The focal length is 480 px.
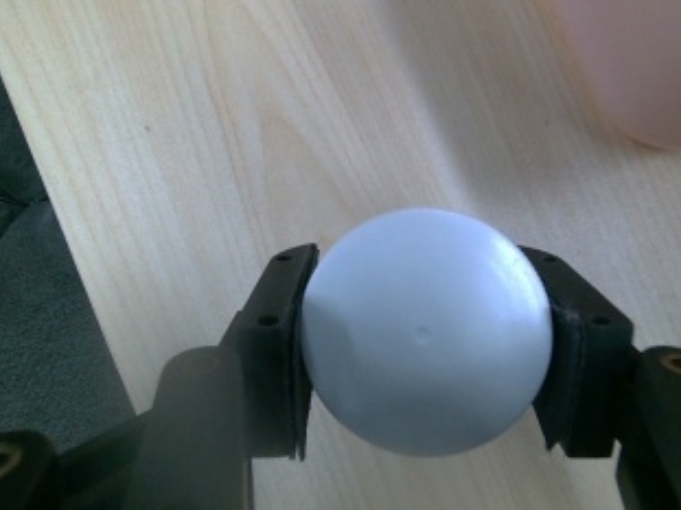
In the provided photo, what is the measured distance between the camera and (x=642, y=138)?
11.4 cm

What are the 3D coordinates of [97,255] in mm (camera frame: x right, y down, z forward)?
(-71, 0, 145)

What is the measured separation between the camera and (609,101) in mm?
115

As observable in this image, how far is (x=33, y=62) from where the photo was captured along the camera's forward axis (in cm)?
14.6

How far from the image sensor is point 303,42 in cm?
13.2

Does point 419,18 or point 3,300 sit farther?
point 3,300

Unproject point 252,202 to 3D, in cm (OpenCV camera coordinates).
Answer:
(-2.4, -1.5, 13.6)

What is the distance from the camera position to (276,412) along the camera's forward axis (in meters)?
0.077

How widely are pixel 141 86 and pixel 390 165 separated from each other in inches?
3.00

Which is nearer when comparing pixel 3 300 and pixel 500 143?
pixel 500 143

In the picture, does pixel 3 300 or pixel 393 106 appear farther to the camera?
pixel 3 300

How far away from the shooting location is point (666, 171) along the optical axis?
0.117m

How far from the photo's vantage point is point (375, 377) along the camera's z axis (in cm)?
7.6

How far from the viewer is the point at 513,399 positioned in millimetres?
74

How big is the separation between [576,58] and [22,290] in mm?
253

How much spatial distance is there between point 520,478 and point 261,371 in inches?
3.54

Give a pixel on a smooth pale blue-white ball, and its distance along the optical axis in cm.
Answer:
(425, 329), 7.5 cm
